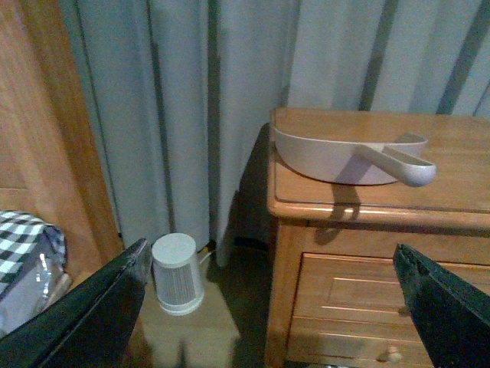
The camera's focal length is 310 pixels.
Fingertips to the black-and-white checked cloth at (x=24, y=238): how far? No need to be exact. Around 318 mm, I'd say.
